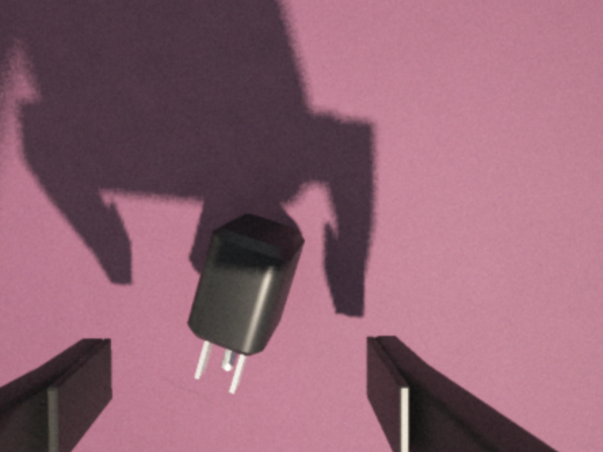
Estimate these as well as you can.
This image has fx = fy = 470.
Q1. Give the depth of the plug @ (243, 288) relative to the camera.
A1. roughly 0.140 m

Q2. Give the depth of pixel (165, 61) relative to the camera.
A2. roughly 0.171 m

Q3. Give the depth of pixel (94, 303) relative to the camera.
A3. roughly 0.192 m

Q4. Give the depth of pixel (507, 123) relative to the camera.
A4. roughly 0.157 m

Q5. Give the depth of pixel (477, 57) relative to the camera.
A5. roughly 0.155 m

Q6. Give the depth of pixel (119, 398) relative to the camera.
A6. roughly 0.197 m

